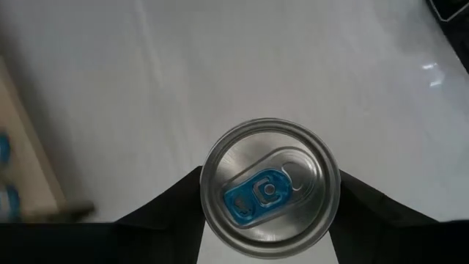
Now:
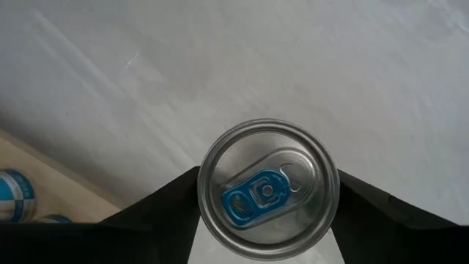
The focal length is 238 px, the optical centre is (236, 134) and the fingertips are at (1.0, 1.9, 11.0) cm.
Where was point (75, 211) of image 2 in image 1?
[26, 186]
